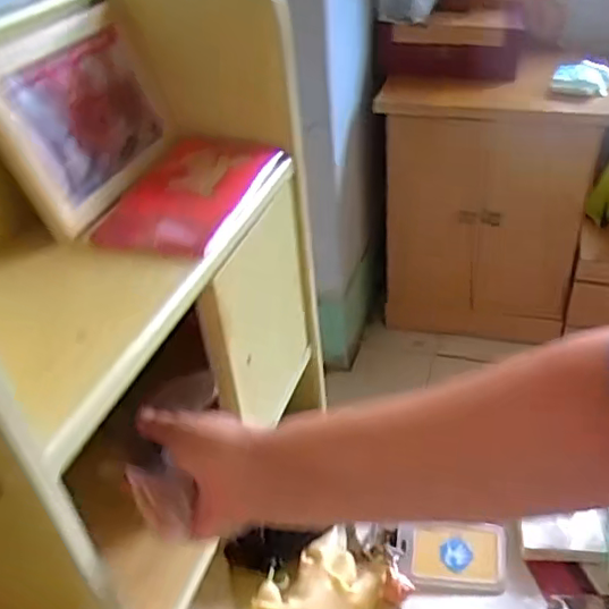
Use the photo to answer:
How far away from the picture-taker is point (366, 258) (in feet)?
6.88

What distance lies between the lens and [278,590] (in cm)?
62.6

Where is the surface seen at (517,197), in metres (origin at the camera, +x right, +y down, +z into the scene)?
(0.621, -0.309, 1.868)

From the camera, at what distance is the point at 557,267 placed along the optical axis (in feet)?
6.63

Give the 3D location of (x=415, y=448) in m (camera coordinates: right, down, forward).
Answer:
(0.062, 0.079, 0.355)

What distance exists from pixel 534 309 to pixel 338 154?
0.85m

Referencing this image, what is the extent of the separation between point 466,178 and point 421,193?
0.503 ft

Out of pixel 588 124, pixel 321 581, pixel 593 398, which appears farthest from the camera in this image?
pixel 588 124

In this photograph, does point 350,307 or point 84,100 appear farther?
point 350,307

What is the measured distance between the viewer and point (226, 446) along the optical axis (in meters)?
0.40

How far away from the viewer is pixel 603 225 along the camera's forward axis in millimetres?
1943

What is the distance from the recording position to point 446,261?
2.07 meters

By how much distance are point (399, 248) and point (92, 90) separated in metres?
1.62

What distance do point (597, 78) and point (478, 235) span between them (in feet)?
1.78

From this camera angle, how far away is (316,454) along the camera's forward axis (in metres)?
0.38

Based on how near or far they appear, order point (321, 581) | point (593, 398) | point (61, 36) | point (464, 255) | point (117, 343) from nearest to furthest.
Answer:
point (593, 398) → point (117, 343) → point (61, 36) → point (321, 581) → point (464, 255)

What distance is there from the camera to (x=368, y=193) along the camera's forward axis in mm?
2001

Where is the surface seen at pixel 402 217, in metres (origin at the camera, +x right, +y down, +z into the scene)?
(0.307, -0.269, 2.040)

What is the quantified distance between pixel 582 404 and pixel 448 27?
179.2cm

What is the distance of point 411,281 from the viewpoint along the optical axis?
2.15 metres

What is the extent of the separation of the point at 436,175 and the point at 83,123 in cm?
149.6

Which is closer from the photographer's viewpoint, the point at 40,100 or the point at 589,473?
the point at 589,473

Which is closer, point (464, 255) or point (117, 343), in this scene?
point (117, 343)
